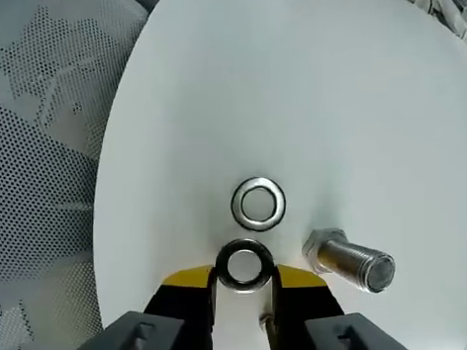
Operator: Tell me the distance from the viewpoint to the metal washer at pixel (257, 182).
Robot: 14.1 centimeters
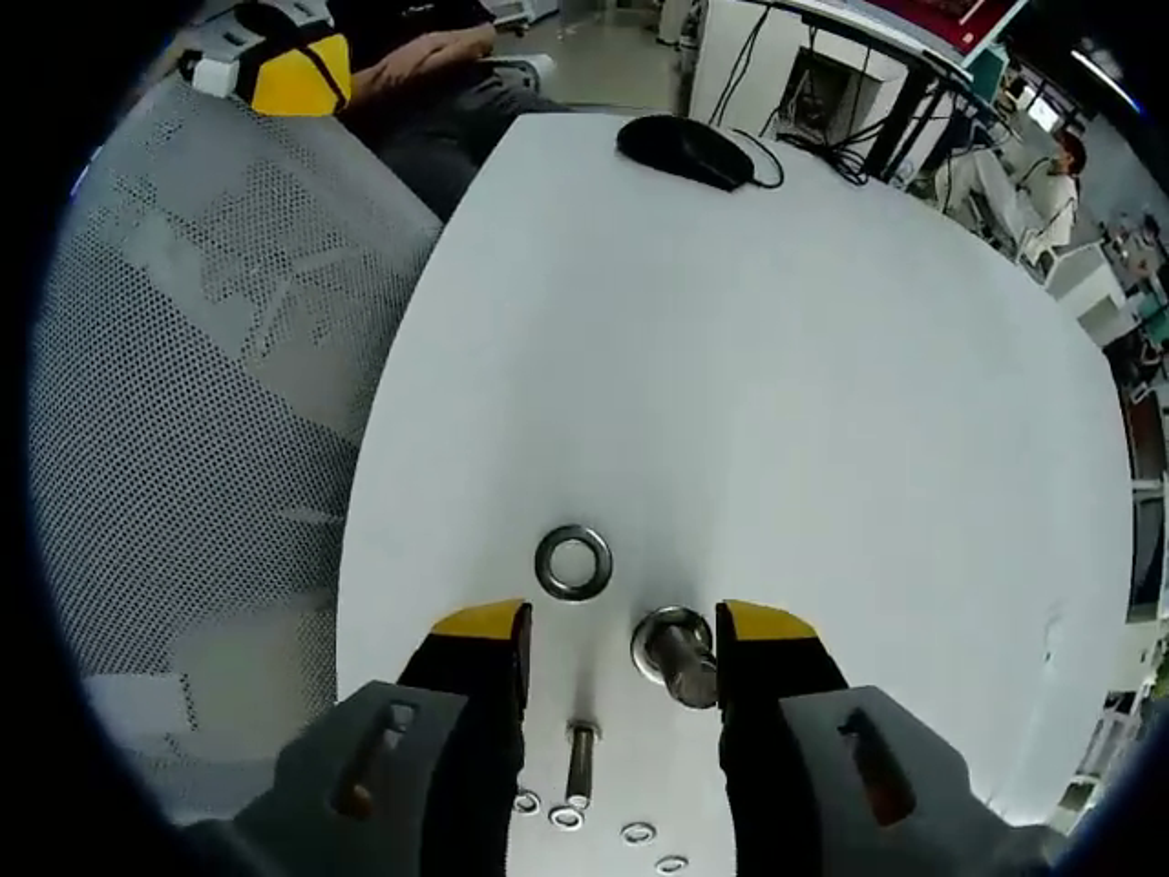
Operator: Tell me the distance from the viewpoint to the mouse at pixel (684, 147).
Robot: 22.9 centimeters
